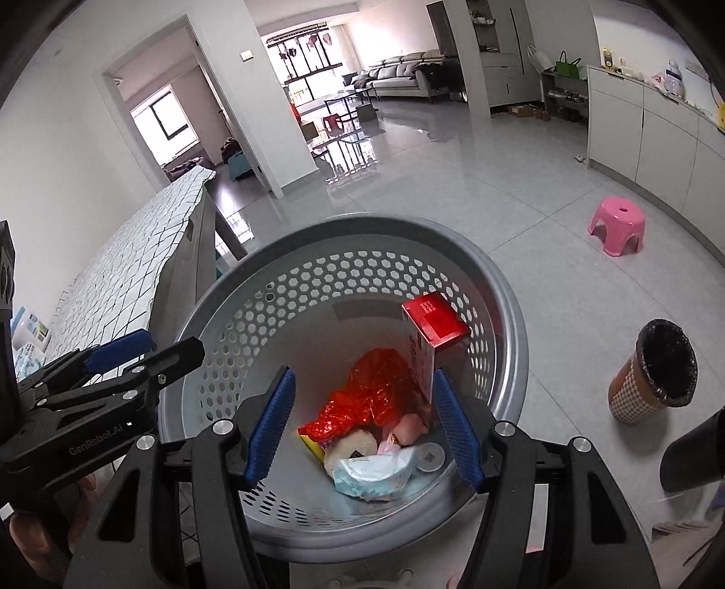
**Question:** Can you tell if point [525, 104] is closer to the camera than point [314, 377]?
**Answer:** No.

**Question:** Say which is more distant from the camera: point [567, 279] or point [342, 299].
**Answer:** Point [567, 279].

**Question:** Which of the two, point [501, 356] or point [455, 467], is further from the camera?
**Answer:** Point [501, 356].

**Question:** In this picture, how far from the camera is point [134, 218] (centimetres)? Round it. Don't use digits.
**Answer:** Seventy-four centimetres.

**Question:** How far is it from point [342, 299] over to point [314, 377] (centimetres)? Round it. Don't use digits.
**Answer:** Twelve centimetres.

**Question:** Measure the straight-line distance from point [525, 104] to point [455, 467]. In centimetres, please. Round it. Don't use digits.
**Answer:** Three hundred ninety-six centimetres.

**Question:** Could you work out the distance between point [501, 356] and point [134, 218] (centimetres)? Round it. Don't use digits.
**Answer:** One hundred eighteen centimetres.

